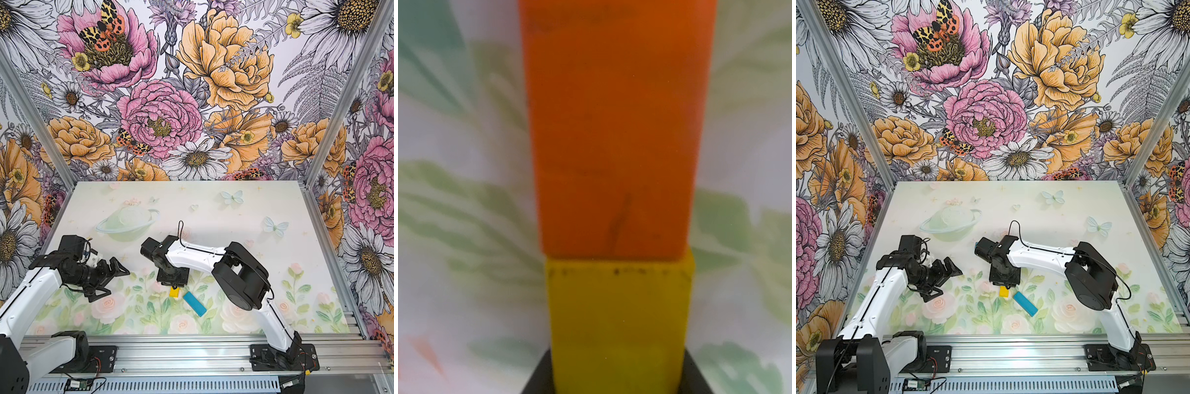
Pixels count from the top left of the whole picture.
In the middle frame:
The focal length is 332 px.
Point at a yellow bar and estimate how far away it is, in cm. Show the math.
Location: (620, 348)
Edges: (552, 357), (684, 349)
Size in the image = sqrt((684 - 552)**2 + (357 - 349)**2) = 132 px
True size ~ 3.0 cm
Depth = focal length * true size / size in the image = 332 * 3.0 / 132 = 7.5 cm
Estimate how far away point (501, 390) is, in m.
0.10
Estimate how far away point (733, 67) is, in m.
0.06
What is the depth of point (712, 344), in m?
0.10
